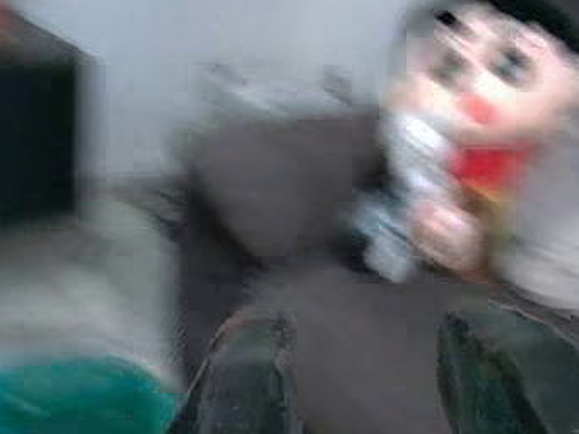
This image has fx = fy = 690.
Of the spot at pixel (540, 383) and the spot at pixel (260, 137), which is a longer way from the camera? the spot at pixel (260, 137)
Estimate the camera's range to the spot at pixel (390, 258). roughly 94.1 centimetres
How far from the camera would you say the spot at pixel (450, 26) is? roughly 101.1 centimetres
Estimate how far from the lens the spot at pixel (224, 176) is. roughly 91.5 centimetres
